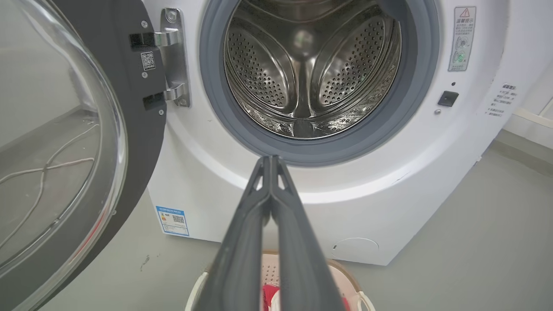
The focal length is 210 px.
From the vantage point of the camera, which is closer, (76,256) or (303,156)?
(76,256)

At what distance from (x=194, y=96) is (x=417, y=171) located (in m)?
0.404

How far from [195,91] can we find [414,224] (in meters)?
0.515

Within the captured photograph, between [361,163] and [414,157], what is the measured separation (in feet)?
0.291

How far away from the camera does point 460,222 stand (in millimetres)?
740

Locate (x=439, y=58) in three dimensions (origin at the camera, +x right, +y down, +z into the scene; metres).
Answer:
(0.228, -0.126, 0.288)

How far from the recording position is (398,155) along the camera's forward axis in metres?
0.381

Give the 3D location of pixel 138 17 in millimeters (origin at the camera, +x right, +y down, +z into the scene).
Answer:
(-152, -148, 234)

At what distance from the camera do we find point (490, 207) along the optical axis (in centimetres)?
81.1

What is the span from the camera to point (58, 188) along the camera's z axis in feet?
0.742

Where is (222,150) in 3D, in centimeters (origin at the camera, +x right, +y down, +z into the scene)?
(-10.1, 0.2, 41.1)

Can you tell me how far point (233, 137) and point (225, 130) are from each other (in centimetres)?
2.0

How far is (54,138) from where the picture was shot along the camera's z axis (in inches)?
8.07

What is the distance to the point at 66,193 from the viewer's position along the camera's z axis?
0.233 m

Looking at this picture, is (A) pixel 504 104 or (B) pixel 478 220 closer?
(A) pixel 504 104

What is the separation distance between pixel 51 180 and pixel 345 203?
0.443 meters

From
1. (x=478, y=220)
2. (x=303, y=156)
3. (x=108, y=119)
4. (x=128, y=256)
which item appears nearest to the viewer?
(x=108, y=119)

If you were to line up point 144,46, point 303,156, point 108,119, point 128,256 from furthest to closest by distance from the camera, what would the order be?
point 128,256 → point 303,156 → point 144,46 → point 108,119

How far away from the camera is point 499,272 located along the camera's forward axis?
590 millimetres

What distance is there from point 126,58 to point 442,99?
0.429 m

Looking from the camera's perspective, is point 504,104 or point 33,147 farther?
point 504,104

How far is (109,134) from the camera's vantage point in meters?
0.193

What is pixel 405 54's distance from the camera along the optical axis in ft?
1.056
